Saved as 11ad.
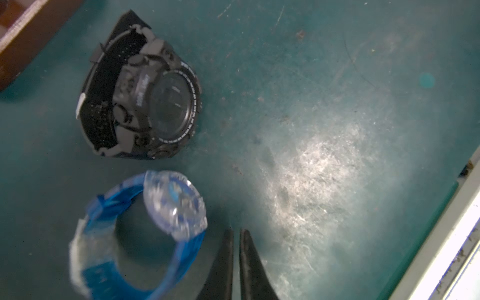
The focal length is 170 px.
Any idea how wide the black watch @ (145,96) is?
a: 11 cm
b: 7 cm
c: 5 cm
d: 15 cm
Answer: b
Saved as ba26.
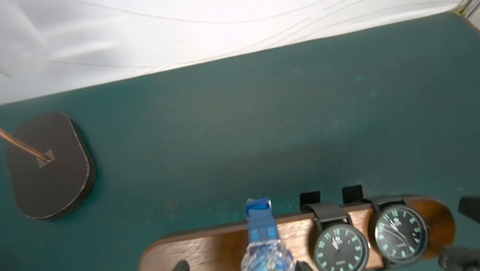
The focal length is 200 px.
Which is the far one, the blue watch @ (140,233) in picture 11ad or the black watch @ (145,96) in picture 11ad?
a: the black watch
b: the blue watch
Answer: b
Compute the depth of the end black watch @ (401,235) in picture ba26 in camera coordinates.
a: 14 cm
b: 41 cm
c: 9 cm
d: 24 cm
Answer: a
